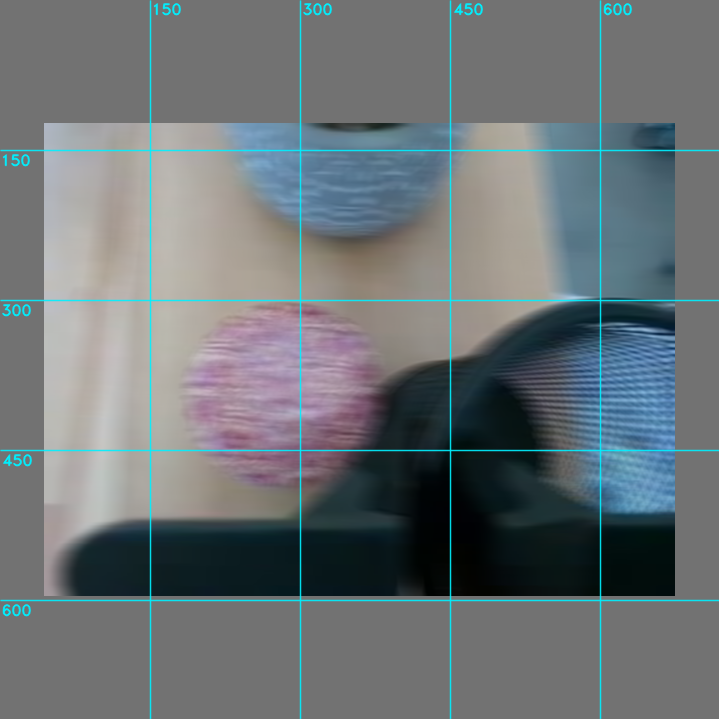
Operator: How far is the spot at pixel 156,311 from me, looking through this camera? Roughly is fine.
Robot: approx. 0.33 metres
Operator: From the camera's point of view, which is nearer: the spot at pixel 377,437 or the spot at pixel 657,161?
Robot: the spot at pixel 377,437
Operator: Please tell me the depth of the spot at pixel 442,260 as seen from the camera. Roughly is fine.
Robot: approx. 0.36 metres
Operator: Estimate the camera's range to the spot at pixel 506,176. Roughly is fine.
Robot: approx. 0.39 metres
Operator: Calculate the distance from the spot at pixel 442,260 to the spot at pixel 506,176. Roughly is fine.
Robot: approx. 0.11 metres
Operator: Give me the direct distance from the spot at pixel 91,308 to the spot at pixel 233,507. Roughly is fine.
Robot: approx. 0.18 metres
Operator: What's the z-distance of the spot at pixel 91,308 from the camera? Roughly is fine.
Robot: approx. 0.32 metres
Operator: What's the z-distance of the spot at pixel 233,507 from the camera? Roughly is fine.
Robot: approx. 0.31 metres
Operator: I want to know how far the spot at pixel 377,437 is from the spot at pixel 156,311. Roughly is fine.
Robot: approx. 0.29 metres
